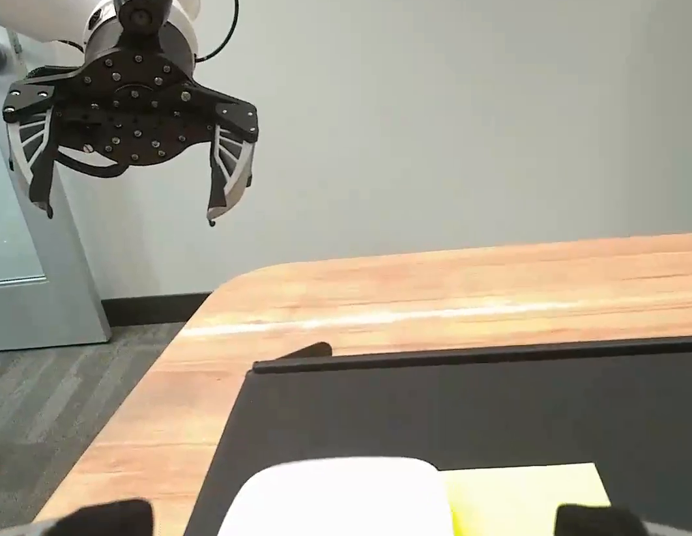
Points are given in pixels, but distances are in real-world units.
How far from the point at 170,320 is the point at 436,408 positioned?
2.19m

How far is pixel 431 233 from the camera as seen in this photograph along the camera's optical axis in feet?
6.67

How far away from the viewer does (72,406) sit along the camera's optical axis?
6.137ft

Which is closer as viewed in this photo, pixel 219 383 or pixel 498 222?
pixel 219 383

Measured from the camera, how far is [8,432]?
1769 millimetres

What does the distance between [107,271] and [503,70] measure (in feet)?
4.79

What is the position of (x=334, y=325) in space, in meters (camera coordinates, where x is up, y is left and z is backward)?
(-0.050, 0.011, -0.594)

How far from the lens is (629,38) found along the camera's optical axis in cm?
173.9

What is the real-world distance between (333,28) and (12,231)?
4.069 feet

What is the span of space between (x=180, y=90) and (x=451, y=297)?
33.5 centimetres

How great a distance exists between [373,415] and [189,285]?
2.07m

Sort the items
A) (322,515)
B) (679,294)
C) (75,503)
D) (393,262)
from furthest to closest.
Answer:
(393,262), (679,294), (75,503), (322,515)

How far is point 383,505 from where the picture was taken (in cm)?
15.9

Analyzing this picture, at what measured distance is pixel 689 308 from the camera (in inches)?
21.65

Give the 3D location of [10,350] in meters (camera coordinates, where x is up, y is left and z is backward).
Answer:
(-0.282, 1.234, -2.244)

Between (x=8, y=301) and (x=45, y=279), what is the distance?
18.2 cm

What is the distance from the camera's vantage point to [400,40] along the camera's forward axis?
1.80 metres

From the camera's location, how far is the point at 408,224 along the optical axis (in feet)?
6.66

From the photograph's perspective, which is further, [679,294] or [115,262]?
[115,262]

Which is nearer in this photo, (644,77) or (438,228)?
(644,77)

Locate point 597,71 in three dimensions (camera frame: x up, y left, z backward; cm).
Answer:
(56.5, -70.8, -178.4)

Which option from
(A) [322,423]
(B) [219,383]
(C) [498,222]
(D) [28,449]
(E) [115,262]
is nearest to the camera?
(A) [322,423]

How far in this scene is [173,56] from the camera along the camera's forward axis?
0.39m
